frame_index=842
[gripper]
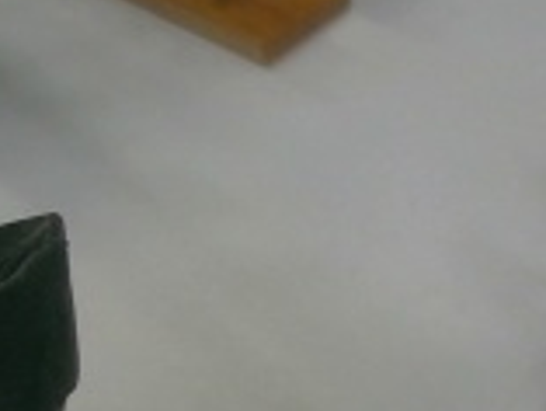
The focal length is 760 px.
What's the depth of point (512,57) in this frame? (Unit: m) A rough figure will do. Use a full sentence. The distance between the camera and point (512,57) comes out to 0.36 m.
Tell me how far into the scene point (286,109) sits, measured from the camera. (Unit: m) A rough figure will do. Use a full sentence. Looking through the camera, point (286,109) is about 0.35 m away.
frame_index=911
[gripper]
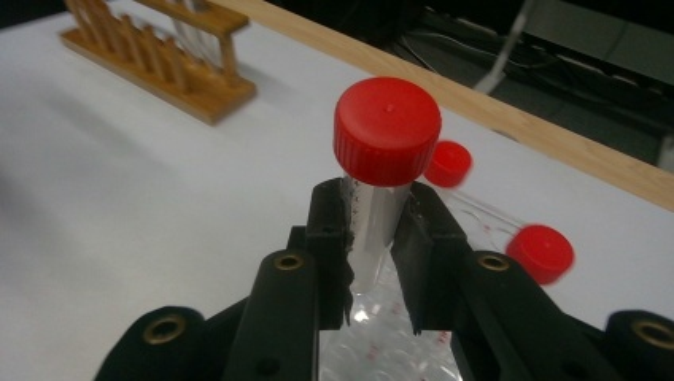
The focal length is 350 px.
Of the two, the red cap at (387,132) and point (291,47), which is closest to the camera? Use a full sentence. In the comparison between the red cap at (387,132) and point (291,47), the closer to the camera is the red cap at (387,132).
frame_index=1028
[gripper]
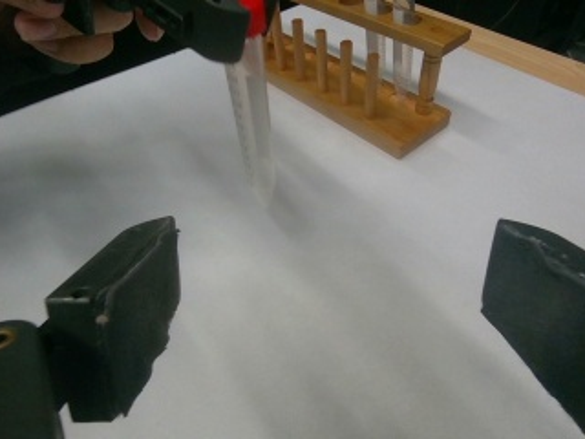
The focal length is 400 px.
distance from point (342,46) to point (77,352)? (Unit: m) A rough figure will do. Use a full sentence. A straight line from point (342,46) to point (77,352) would be 0.31 m long.
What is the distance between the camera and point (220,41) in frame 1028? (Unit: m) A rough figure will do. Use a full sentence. Point (220,41) in frame 1028 appears at a camera distance of 0.14 m.
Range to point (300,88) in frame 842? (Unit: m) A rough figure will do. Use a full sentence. From the lens, point (300,88) in frame 842 is about 0.36 m away.
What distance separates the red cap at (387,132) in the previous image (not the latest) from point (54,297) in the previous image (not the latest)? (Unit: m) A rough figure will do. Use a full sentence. The distance from the red cap at (387,132) in the previous image (not the latest) to point (54,297) in the previous image (not the latest) is 0.26 m.
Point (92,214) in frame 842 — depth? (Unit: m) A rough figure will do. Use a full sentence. Point (92,214) in frame 842 sits 0.32 m from the camera.
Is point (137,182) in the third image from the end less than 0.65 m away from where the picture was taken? Yes.
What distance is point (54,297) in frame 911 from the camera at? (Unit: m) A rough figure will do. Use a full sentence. The distance between the camera and point (54,297) in frame 911 comes out to 0.22 m.
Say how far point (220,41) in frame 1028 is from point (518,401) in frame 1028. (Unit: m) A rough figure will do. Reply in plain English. Straight-line distance, point (220,41) in frame 1028 to point (518,401) in frame 1028: 0.22 m.
